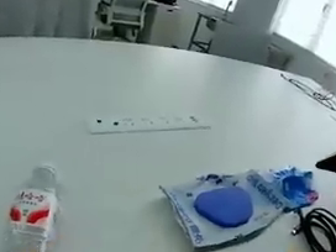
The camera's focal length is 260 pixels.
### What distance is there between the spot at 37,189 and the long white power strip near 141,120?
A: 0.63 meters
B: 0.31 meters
B

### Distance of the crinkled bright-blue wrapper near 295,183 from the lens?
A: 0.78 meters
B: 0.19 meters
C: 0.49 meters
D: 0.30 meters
C

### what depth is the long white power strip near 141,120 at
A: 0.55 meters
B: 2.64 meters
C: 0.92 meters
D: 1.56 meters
A

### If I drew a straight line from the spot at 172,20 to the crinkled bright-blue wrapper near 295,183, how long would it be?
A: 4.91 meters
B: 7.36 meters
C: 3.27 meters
C

